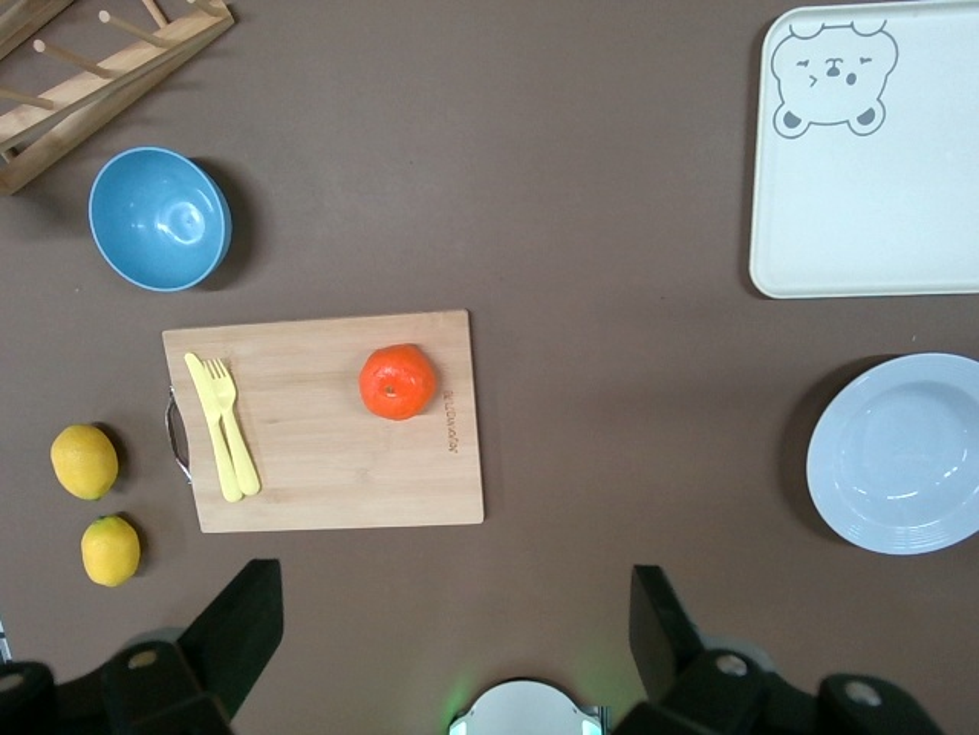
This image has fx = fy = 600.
Let's figure out how wide the orange seen at <400, 382> is.
Something like 7.6 cm.
How much distance separates the camera from the plate seen at <892, 467>?
It's roughly 63.6 cm from the lens.
